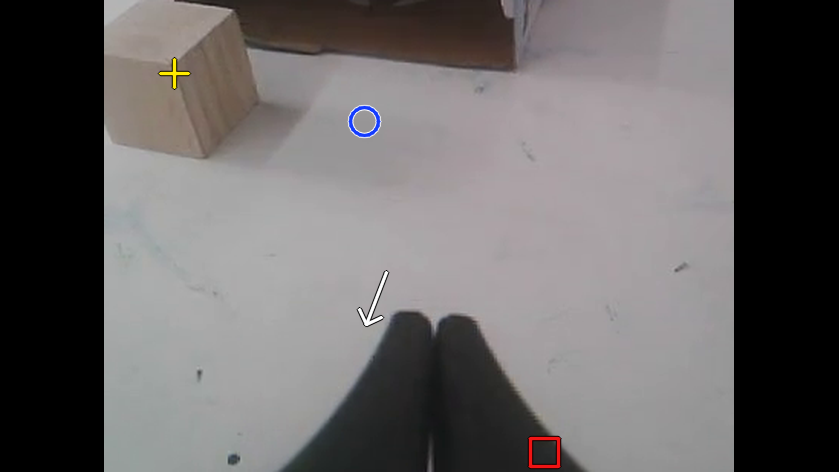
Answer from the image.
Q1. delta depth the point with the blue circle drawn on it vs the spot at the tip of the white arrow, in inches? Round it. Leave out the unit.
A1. 4

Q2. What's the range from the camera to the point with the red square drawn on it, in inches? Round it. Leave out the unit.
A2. 3

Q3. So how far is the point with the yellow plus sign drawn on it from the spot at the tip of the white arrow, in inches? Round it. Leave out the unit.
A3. 6

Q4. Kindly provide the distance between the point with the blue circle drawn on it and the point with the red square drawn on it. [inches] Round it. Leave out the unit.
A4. 14

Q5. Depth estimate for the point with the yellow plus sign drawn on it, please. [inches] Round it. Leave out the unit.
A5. 15

